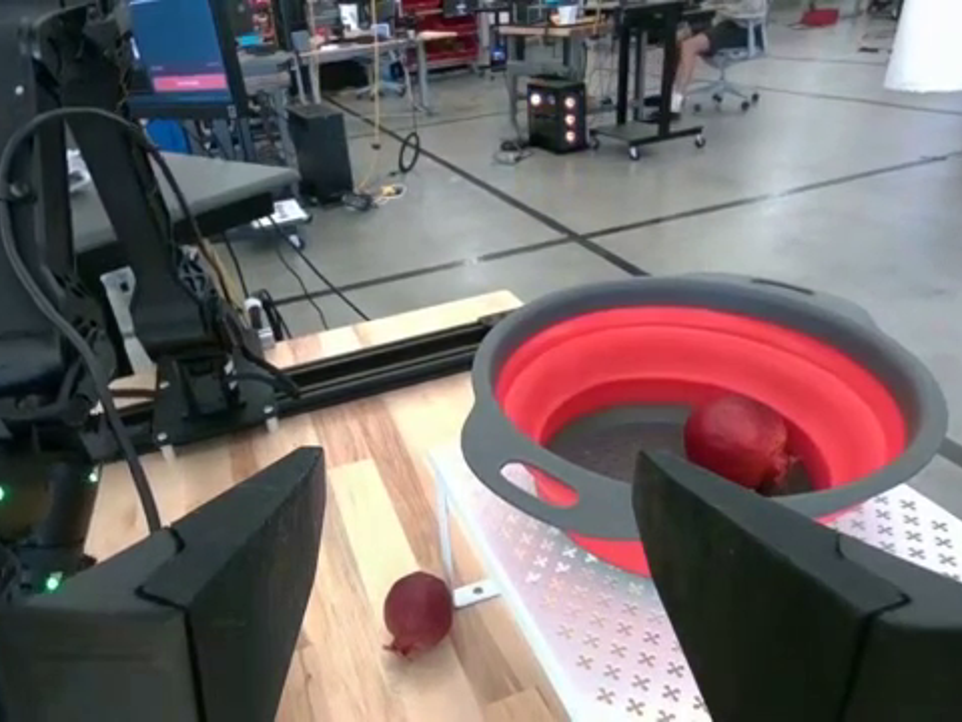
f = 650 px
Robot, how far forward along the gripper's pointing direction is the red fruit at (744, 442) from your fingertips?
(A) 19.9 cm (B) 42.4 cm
A

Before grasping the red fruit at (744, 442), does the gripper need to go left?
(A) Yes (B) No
B

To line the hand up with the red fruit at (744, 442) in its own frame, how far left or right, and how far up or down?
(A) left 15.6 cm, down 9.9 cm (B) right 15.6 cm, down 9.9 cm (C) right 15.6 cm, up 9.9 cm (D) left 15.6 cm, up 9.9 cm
B

